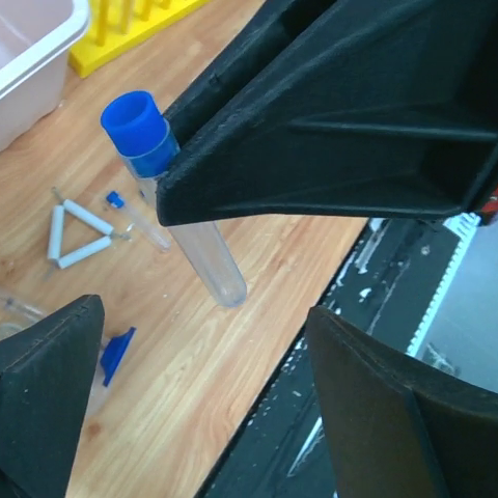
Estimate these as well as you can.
With the gripper as reference, the tube at column 133, row 121 sits to the left.
